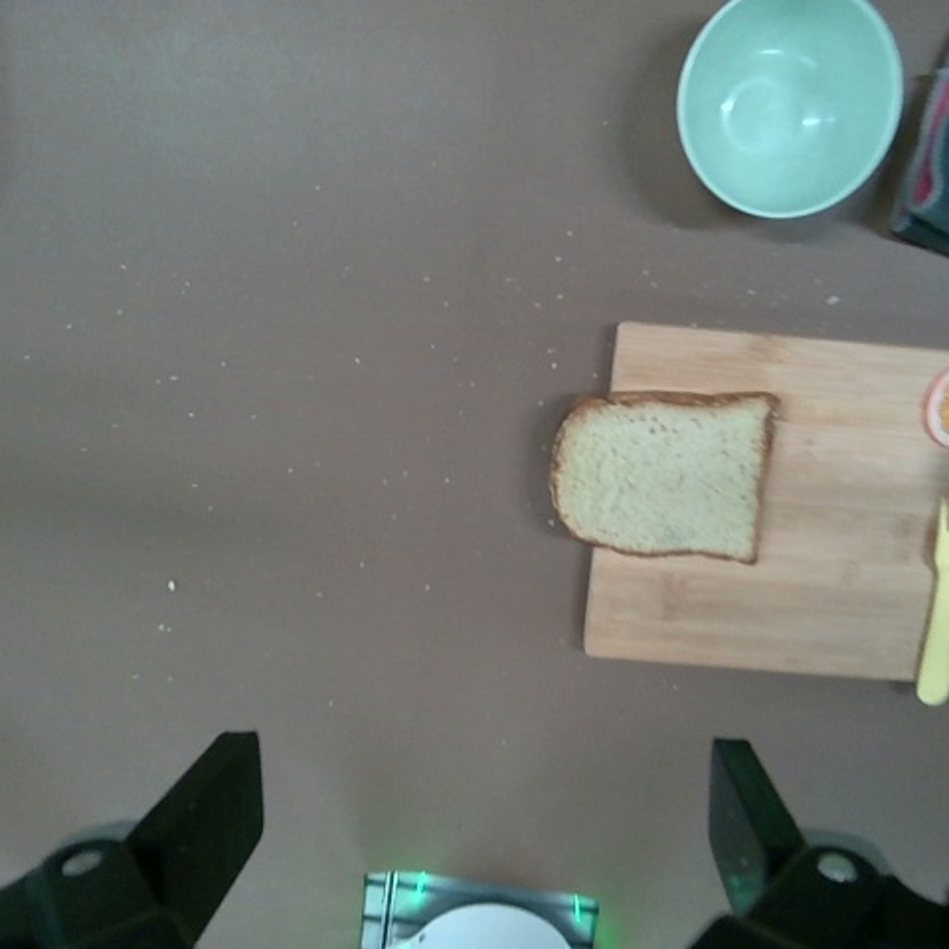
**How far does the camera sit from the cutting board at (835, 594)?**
53.8 cm.

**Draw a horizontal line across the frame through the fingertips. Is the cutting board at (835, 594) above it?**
Yes.

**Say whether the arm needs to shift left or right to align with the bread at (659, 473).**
Right.

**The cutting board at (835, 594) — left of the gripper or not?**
No.

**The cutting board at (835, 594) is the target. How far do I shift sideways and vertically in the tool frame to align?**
22.0 cm right, 6.5 cm down.

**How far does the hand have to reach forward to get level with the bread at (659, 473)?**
33.7 cm.

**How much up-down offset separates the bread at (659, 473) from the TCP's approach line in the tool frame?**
2.4 cm up.

